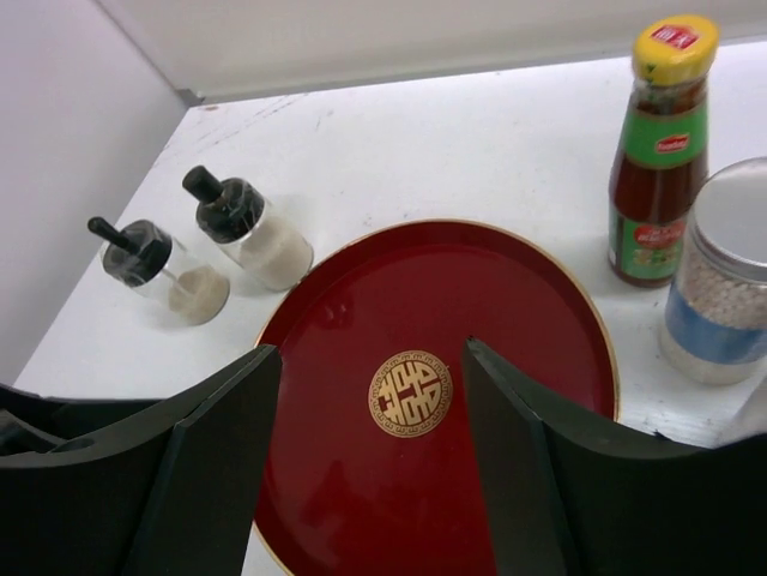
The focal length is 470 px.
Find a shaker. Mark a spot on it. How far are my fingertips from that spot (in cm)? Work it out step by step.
Where the fingertips would meet: pixel (369, 353), depth ≈ 14.9 cm
Shaker: pixel (142, 257), depth ≈ 42.6 cm
Forward = object depth - fingertip depth = 42.6 - 14.9 = 27.7 cm
Right of the fingertips ≈ -21.7 cm
Down from the fingertips ≈ -5.1 cm
Straight-line distance = sqrt(forward^2 + right^2 + down^2) = sqrt(27.7^2 + (-21.7)^2 + (-5.1)^2) = 35.6 cm
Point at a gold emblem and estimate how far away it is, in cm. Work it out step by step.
Location: (411, 389)
Edges: (379, 425), (442, 362)
Size in the image = sqrt((442 - 379)^2 + (425 - 362)^2) = 89 px
Real size ≈ 7.0 cm
Distance from the camera = focal length * real size / size in the image = 470 * 7.0 / 89 = 37.0 cm
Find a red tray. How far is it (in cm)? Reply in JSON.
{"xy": [372, 491], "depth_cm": 34.9}
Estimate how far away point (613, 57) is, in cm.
47.0
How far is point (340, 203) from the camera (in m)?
0.52
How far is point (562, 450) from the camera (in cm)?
6.5
